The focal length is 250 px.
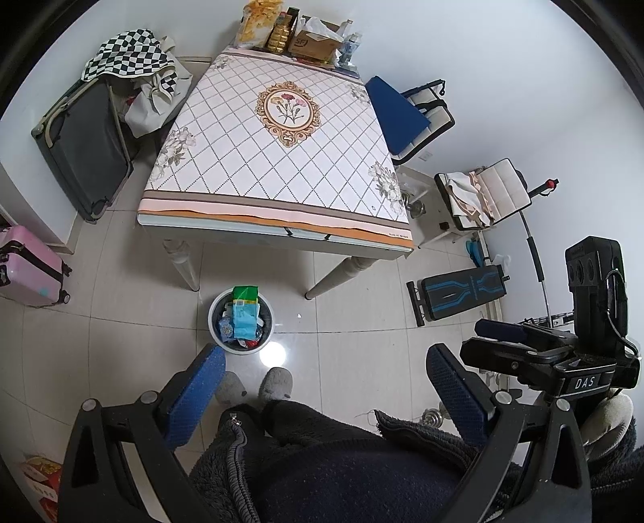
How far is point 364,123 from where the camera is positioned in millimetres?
782

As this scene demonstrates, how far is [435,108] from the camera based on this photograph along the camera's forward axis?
1046mm

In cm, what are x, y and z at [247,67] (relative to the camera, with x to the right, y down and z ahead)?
(-30.1, -80.5, 67.8)

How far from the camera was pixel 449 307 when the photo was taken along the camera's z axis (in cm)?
152.2

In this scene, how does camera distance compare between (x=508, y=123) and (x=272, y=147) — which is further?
(x=508, y=123)

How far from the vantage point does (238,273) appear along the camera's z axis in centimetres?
117.5

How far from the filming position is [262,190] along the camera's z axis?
52.5 cm

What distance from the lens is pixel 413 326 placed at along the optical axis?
149.7 centimetres

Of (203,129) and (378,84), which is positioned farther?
(378,84)

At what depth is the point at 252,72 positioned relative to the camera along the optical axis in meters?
0.67

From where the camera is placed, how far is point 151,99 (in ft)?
2.39

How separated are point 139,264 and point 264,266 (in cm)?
66.7

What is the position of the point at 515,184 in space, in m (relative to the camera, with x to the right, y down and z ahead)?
(1.354, -0.637, 1.277)

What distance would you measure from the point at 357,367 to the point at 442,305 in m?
0.73

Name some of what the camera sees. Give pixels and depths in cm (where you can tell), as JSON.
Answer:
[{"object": "dark folded cot", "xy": [84, 148]}, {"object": "round white trash bin", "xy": [213, 322], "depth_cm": 82.4}, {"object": "bench", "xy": [459, 291], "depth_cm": 157.4}, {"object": "pink suitcase", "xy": [28, 265]}, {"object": "light blue packet", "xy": [245, 319], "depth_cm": 85.3}, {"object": "green packet", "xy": [245, 292], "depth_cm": 86.8}]

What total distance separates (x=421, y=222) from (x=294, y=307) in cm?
127.2

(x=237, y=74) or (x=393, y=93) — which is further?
(x=393, y=93)

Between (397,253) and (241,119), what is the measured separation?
58.8 centimetres
